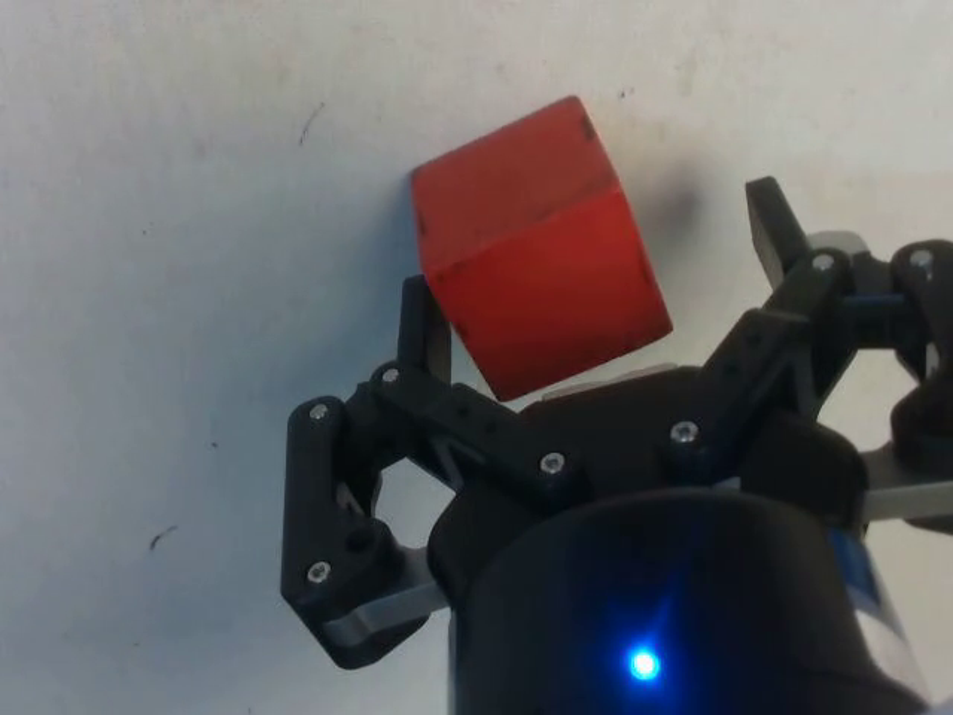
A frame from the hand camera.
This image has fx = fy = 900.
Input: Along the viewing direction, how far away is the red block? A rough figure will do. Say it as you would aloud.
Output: two hundred eleven millimetres
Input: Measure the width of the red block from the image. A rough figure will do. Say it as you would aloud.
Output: forty-eight millimetres
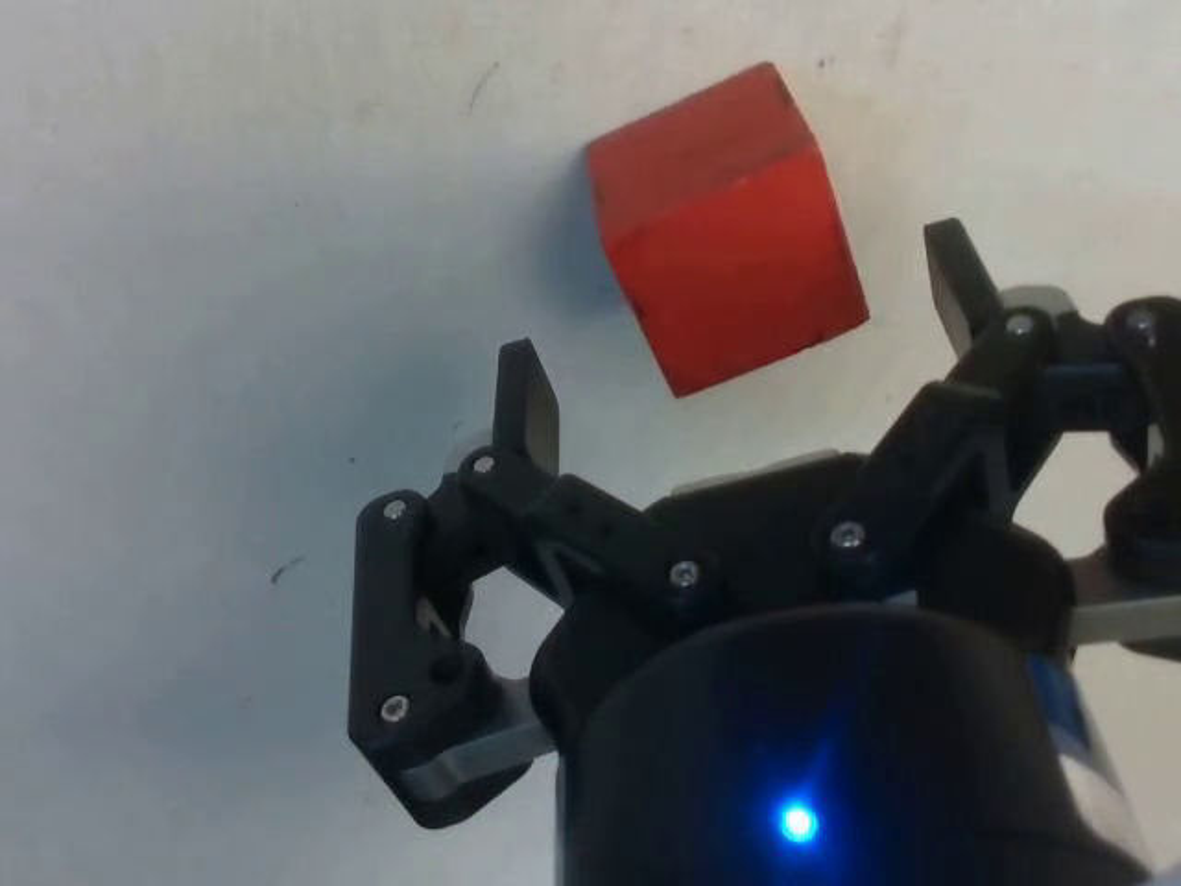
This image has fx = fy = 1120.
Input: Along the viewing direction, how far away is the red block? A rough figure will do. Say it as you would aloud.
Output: two hundred forty millimetres
